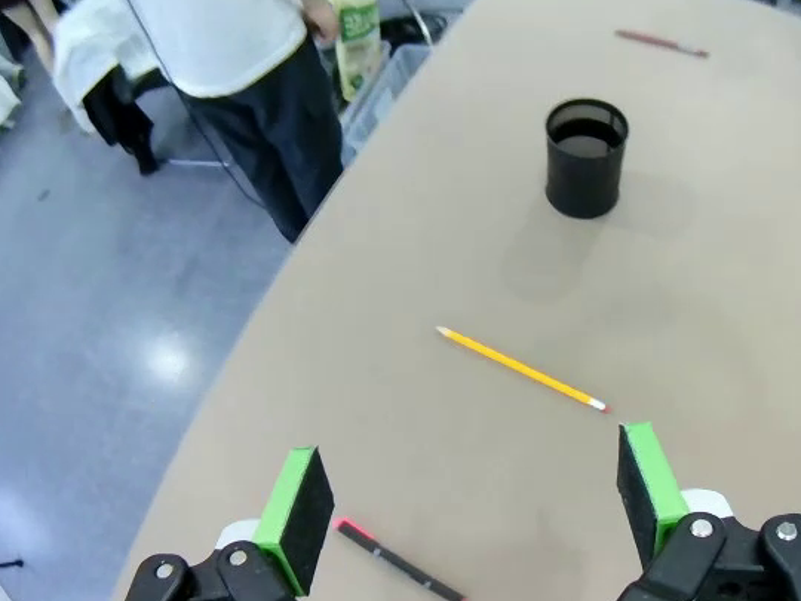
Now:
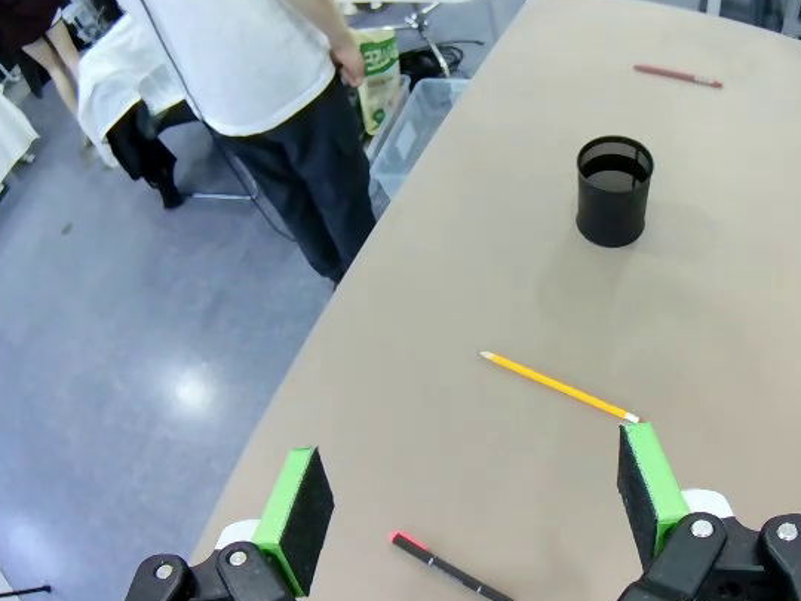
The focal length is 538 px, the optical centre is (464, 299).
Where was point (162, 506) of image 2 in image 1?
[132, 478]
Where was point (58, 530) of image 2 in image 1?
[30, 503]
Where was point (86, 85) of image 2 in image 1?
[63, 49]
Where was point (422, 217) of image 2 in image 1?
[382, 183]
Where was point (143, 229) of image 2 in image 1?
[118, 196]
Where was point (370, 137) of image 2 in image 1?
[346, 103]
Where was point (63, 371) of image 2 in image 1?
[36, 341]
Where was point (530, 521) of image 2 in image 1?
[483, 512]
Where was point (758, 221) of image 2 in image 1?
[742, 198]
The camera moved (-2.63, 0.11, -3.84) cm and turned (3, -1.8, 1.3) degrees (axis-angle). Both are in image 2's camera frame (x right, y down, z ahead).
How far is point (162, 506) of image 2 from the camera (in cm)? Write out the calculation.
Same point in image 1: (132, 478)
Lens distortion: too large to triangulate
Estimated depth ≈ 151.9 cm
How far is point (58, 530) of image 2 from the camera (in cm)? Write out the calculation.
Same point in image 1: (30, 503)
Lens distortion: too large to triangulate
Estimated depth ≈ 151.3 cm
